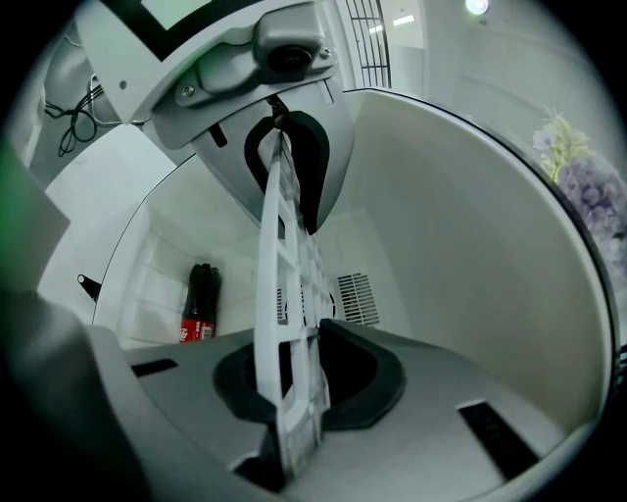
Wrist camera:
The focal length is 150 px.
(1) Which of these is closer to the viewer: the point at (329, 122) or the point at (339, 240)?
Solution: the point at (329, 122)
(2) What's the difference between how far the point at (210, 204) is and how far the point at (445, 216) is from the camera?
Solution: roughly 13.9 centimetres
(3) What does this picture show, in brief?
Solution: The picture shows a gripper holding a white, slotted plastic piece in front of a pale, open compartment.
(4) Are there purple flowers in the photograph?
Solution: Yes, there are.
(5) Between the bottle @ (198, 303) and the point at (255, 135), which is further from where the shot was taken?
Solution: the bottle @ (198, 303)
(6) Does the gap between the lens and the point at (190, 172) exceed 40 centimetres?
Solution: nope
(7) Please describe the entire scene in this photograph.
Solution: A fisheye view shows a grey gripper with black pads holding a white, slotted plastic piece upright. Behind it is a pale, open compartment with dark bottles bearing red labels lying inside. Purple flowers appear at the right, and a bundle of black cable is visible at the upper left.
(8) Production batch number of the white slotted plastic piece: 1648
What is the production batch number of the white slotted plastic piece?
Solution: The production batch number of the white slotted plastic piece is 1648.
